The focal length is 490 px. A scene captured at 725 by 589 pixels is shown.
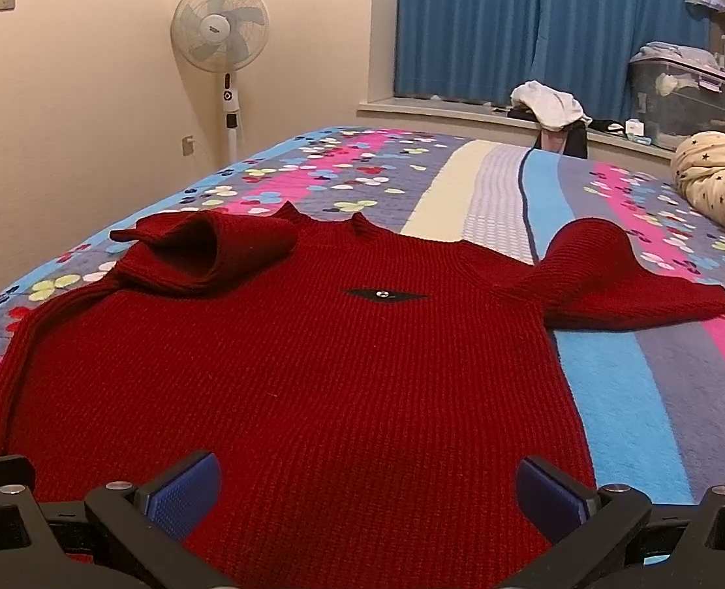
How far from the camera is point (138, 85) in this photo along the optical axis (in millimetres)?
1743

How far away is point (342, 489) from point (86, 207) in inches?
68.16

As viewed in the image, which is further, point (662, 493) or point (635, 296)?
point (635, 296)

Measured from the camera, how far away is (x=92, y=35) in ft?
4.601

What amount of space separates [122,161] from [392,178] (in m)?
1.283

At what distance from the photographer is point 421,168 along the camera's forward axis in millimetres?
1143

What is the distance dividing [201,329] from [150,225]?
0.808 ft

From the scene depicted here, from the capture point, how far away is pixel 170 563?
0.060m

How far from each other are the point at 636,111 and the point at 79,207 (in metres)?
2.663

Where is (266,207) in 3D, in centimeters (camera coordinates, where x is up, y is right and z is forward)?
(14.8, -16.2, 81.2)

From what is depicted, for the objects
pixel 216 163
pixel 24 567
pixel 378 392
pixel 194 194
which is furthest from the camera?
pixel 216 163

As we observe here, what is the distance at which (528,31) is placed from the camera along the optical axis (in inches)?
92.99

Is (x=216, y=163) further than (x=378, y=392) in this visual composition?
Yes

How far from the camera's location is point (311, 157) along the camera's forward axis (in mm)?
1219

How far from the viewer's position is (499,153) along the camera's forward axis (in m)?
1.456

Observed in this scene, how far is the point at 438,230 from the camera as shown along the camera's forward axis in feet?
2.418

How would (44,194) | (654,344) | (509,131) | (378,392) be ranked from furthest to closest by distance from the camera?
(509,131) → (44,194) → (654,344) → (378,392)

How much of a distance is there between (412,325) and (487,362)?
83 mm

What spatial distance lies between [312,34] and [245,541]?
229.7 centimetres

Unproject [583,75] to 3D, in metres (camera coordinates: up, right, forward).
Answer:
(1.269, 1.228, 2.375)

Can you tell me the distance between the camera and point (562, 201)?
3.226ft

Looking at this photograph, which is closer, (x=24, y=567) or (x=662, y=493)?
(x=24, y=567)

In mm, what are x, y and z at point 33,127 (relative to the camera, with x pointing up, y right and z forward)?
(571, -1063, 1264)
